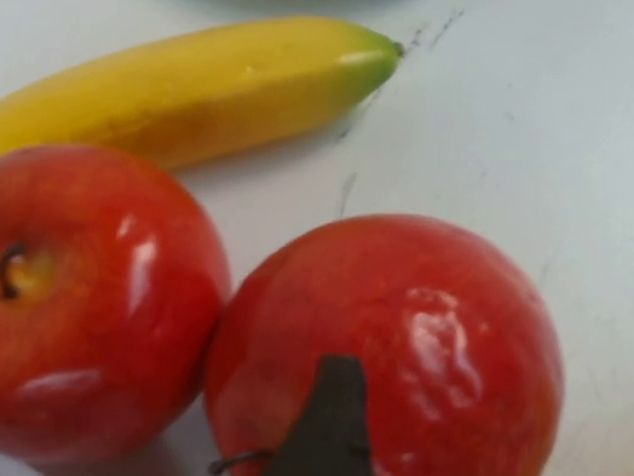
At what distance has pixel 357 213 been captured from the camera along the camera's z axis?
0.781 ft

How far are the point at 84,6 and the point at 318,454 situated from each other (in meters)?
0.252

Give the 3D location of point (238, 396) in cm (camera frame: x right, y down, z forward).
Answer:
(-1.7, 3.4, 15.7)

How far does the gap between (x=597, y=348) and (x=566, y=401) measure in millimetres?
18

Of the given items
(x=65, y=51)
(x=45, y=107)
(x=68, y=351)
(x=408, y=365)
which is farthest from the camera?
(x=65, y=51)

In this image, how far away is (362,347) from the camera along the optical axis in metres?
0.141

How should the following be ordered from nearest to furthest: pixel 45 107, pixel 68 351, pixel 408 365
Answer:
pixel 408 365 → pixel 68 351 → pixel 45 107

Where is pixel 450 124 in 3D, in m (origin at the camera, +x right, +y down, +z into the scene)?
(0.044, -0.038, 0.244)

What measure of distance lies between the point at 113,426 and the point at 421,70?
0.506 ft

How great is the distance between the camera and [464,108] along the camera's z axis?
9.64 inches

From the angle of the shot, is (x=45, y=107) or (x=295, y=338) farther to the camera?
(x=45, y=107)

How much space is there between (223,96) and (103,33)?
0.086 metres

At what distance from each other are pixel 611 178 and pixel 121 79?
15.3 cm

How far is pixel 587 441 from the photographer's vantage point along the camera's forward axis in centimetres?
20.4

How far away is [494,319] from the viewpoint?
146mm

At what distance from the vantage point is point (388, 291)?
0.146 m

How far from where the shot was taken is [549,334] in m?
0.161

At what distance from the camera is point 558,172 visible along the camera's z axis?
0.232 metres

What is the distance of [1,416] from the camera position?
0.163 metres

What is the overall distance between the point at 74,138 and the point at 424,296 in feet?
0.414

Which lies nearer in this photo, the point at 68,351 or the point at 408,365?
the point at 408,365

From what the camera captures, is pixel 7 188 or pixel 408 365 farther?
pixel 7 188

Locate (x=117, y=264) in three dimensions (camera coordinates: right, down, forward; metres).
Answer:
(-0.045, 0.006, 0.164)
